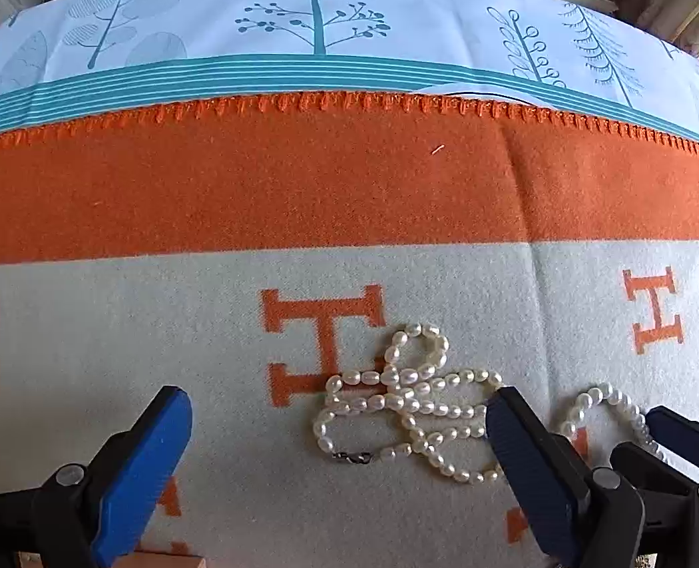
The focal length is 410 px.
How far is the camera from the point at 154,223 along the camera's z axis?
0.15 meters

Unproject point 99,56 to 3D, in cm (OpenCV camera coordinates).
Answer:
(-13.8, -12.7, 17.1)

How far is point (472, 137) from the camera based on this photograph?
0.18 metres

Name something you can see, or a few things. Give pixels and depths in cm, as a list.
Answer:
- H-patterned blanket [69, 431]: 12.8 cm

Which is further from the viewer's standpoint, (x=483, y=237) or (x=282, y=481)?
(x=483, y=237)

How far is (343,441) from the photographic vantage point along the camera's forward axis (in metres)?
0.14

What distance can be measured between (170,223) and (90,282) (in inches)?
1.65

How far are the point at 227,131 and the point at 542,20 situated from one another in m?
0.23

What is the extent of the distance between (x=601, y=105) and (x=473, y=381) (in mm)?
194

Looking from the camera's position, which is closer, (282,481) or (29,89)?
(282,481)

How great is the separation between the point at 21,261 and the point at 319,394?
145 mm

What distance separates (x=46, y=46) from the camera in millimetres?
170

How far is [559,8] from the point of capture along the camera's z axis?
228mm

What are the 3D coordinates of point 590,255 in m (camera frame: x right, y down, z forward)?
(0.118, -0.014, 0.174)

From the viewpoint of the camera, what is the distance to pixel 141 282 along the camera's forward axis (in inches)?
5.75

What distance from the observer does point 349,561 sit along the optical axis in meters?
0.13

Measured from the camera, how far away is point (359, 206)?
0.17 meters
